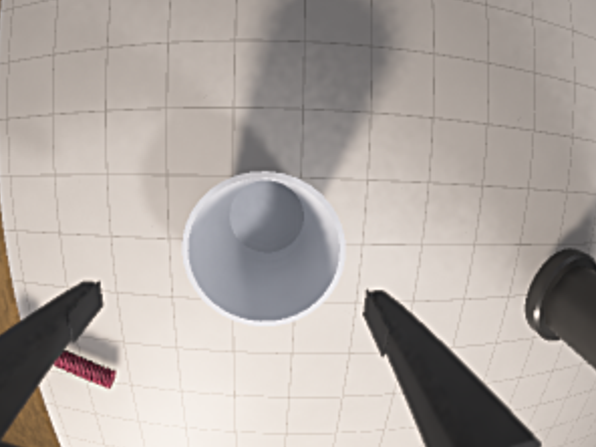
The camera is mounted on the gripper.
Seen from the camera, point (586, 11) lies at a depth of 24.5 centimeters.
The camera sees the cup near (264, 248) at a depth of 27.7 centimeters.
The z-distance from the camera to the bolt near (85, 369) is 27.9 centimeters.
